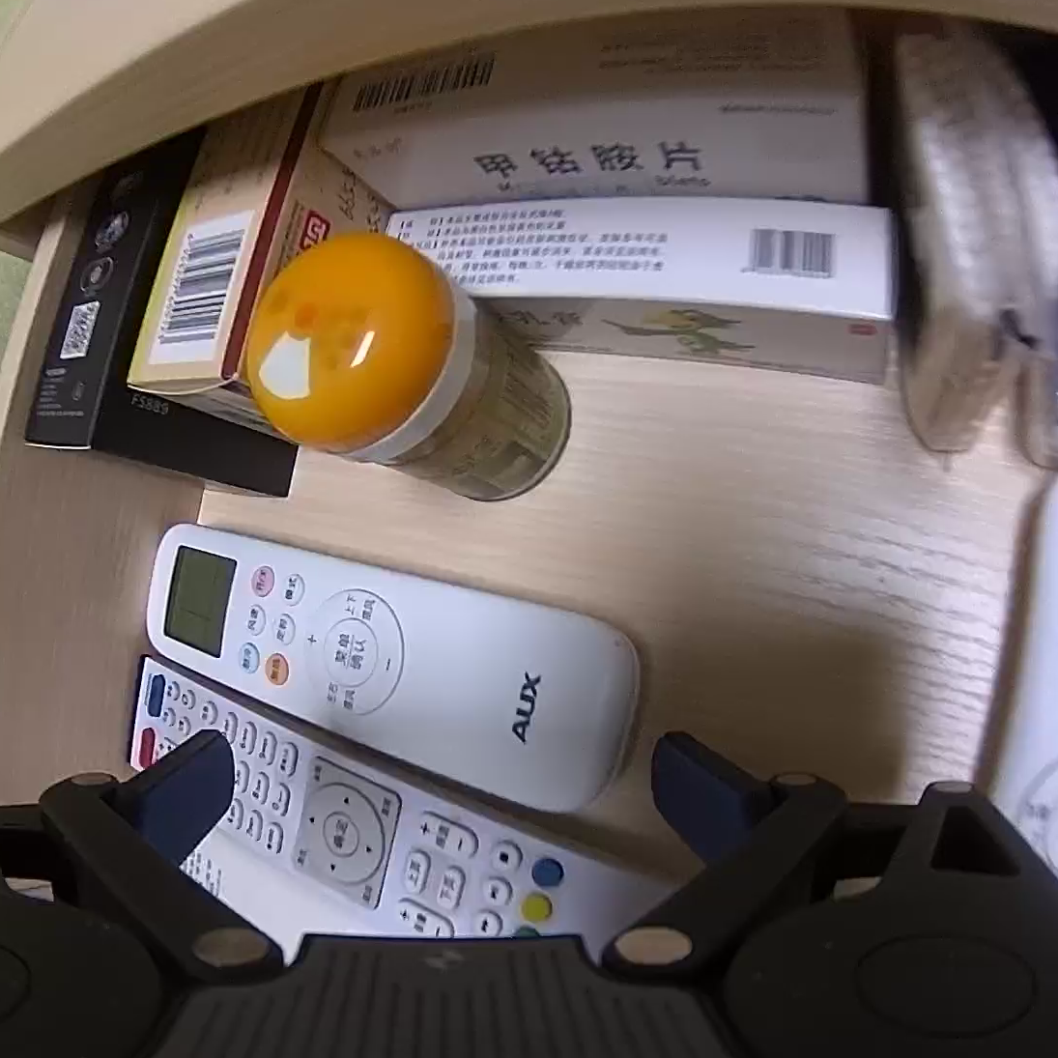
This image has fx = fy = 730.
**Question:** For my lab report, what is the width of the white AUX remote seen at x=503, y=695?
**Answer:** about 4.2 centimetres

**Question:** the depth at the white AUX remote seen at x=503, y=695?
**Answer:** about 15.3 centimetres

**Question:** Give me the range from the camera to the orange-capped bottle.
**Answer:** about 11.7 centimetres

